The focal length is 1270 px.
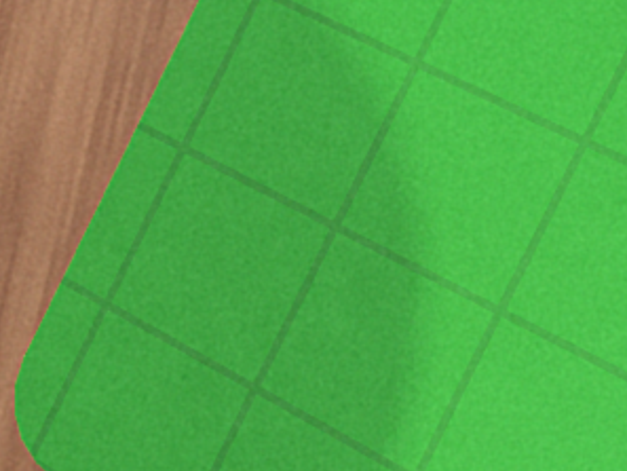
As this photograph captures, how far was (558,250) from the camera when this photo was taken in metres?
0.138

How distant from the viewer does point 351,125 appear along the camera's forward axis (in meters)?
0.144

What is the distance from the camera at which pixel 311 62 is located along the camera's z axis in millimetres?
145

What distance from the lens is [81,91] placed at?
0.152 metres

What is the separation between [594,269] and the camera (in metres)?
0.137

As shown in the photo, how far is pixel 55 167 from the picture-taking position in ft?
0.501

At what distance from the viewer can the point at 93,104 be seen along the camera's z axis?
152 millimetres
